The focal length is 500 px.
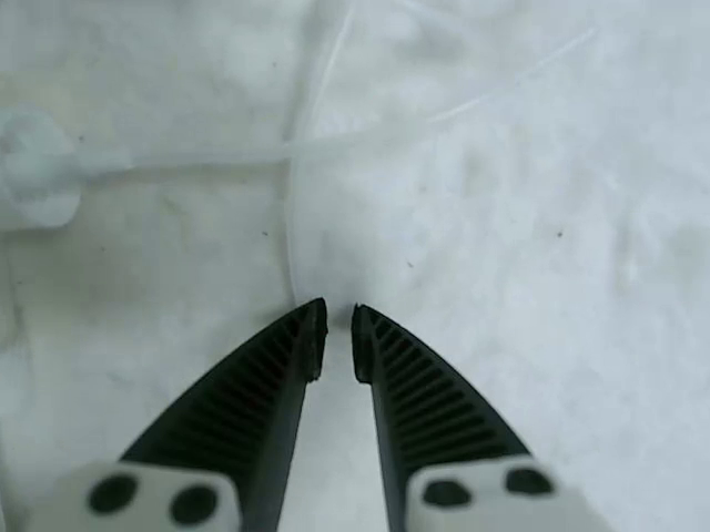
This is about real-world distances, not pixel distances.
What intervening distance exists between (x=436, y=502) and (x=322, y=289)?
67mm

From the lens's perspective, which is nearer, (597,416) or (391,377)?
(391,377)

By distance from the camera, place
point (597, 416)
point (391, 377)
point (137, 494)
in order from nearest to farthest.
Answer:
point (137, 494) < point (391, 377) < point (597, 416)

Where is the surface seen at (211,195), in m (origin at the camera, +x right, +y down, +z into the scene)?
(-0.037, -0.017, 0.120)

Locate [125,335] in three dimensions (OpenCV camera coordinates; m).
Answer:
(-0.063, 0.018, 0.131)

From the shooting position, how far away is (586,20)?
0.111 m

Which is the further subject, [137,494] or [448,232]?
[448,232]

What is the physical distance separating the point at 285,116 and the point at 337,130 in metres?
0.012

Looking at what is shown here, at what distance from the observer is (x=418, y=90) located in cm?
11.4

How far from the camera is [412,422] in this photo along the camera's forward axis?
3.59 inches

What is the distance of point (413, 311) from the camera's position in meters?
0.133

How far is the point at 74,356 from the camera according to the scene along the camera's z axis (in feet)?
0.435

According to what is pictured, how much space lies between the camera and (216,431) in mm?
87

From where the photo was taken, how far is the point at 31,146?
11.4 centimetres

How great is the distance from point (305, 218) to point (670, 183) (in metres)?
0.091

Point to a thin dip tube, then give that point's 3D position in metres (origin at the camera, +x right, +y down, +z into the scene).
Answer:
[291, 222], at (-0.019, -0.011, 0.123)

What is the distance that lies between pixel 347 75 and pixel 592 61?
0.056 m

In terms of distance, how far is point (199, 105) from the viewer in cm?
11.3
